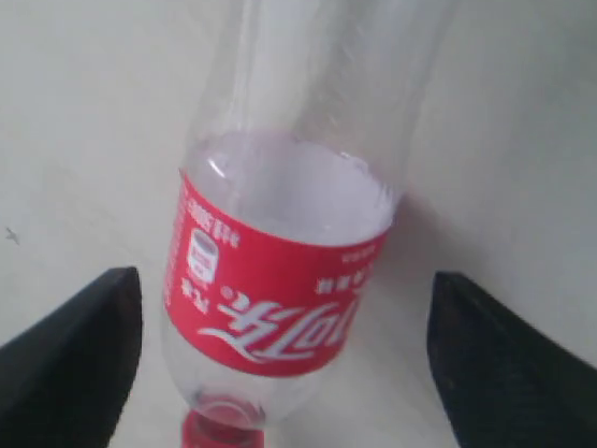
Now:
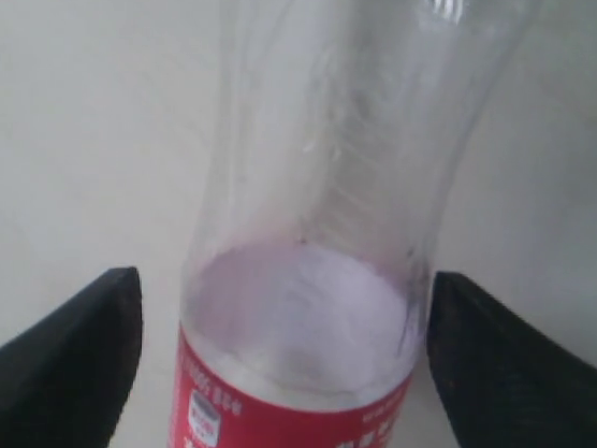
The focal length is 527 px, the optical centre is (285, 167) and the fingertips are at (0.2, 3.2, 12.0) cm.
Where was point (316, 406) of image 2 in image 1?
[304, 239]
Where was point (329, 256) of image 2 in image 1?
[322, 151]
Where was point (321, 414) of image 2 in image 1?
[307, 246]
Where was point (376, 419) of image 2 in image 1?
[353, 264]
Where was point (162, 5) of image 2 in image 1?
out of view
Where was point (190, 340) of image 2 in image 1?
[194, 182]
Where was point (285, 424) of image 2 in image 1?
[276, 254]
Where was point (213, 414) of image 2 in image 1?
[212, 248]
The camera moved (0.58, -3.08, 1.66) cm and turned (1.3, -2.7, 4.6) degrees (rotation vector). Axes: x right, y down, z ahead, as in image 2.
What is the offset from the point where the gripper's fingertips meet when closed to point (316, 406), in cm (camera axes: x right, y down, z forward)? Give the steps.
In image 1: (304, 239)
Lens distortion: small
Without the rotation = (304, 239) rotated by (-1.3, 2.7, -4.6) degrees = (335, 249)
Parallax in y = 249 − 406 = -157 px
Pixels from centre = 249 − 167 = 82 px
Depth = (focal length × move down − pixels from centre × move ahead) / parallax = (527 × (-3.08) − 82 × 1.66) / (-157) = (-1623.16 − 136.12) / (-157) = -1759.28 / (-157) = 11.2 cm
Right of the camera = (x − centre x) × depth / focal length = (316 − 285) × 11.2 / 527 = 0.7 cm
Down from the camera = (y − centre y) × depth / focal length = (406 − 167) × 11.2 / 527 = 5.1 cm
From the fingertips = (right, down, depth) − fingertips = (0.7, 5.1, 11.2) − (0.2, 3.2, 12.0) = (0.5, 1.9, -0.8) cm
Is that point where the fingertips would close? maybe
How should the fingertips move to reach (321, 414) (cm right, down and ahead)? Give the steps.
In image 1: (307, 246)
Lens distortion: small
Without the rotation = (307, 246) rotated by (-1.3, 2.7, -4.6) degrees = (339, 256)
Parallax in y = 256 − 414 = -158 px
Pixels from centre = 256 − 167 = 89 px
Depth = (focal length × move down − pixels from centre × move ahead) / parallax = (527 × (-3.08) − 89 × 1.66) / (-158) = (-1623.16 − 147.74) / (-158) = -1770.9 / (-158) = 11.2 cm
Right of the camera = (x − centre x) × depth / focal length = (321 − 285) × 11.2 / 527 = 0.8 cm
Down from the camera = (y − centre y) × depth / focal length = (414 − 167) × 11.2 / 527 = 5.2 cm
From the fingertips = (right, down, depth) − fingertips = (0.8, 5.2, 11.2) − (0.2, 3.2, 12.0) = (0.6, 2.0, -0.8) cm
Is that point where the fingertips would close? maybe
